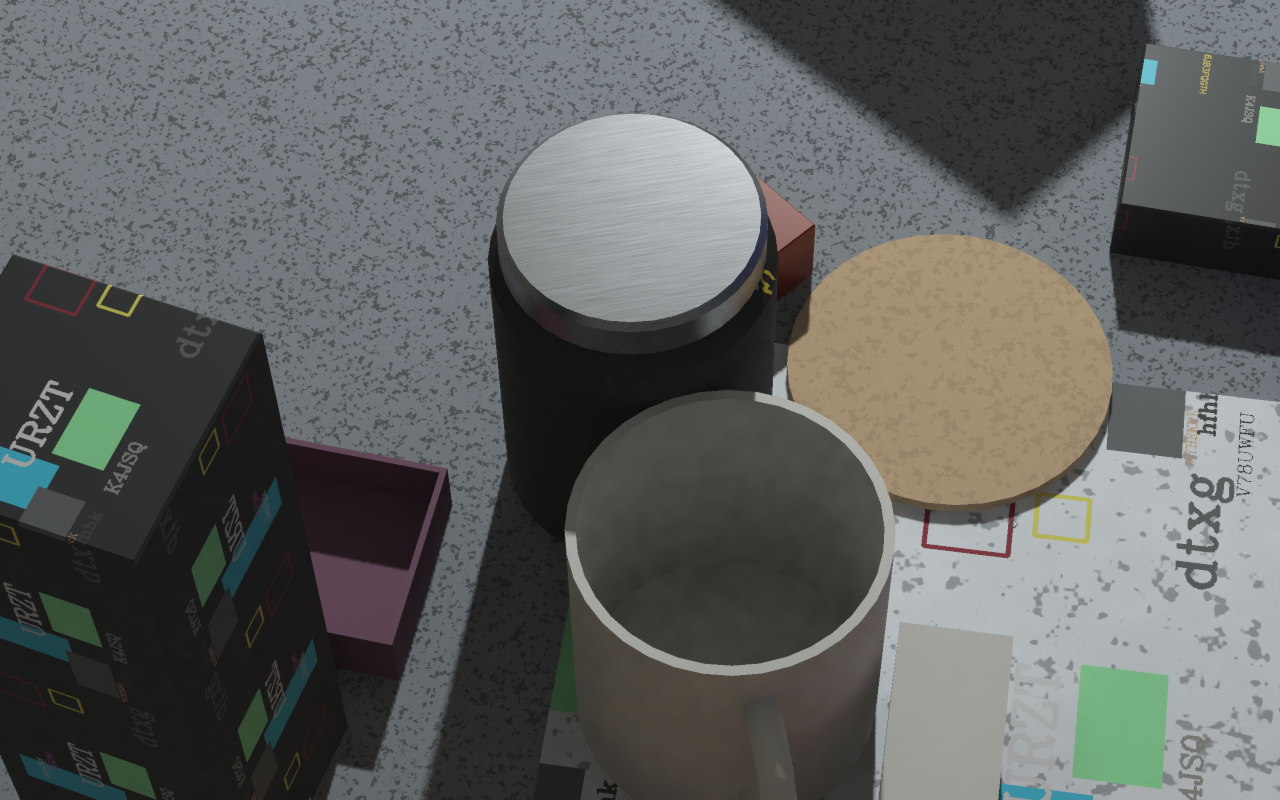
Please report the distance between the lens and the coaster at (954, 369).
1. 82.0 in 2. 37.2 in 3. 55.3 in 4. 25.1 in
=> 2
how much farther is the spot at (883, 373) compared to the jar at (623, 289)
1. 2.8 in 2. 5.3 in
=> 2
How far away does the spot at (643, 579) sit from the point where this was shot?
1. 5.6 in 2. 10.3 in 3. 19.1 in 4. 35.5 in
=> 4
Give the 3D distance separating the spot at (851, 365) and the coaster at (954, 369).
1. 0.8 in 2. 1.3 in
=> 2
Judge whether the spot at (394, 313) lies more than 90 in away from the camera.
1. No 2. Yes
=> 1
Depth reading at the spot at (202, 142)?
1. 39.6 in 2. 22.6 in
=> 1
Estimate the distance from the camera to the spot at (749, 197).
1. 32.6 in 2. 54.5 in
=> 1
